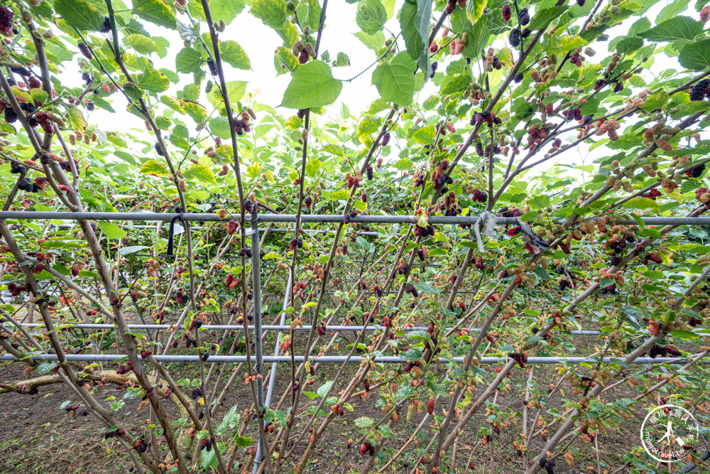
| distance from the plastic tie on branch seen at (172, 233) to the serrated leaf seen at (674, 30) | 1351 millimetres |
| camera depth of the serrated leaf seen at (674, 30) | 747 millimetres |
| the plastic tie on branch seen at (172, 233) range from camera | 886 millimetres |
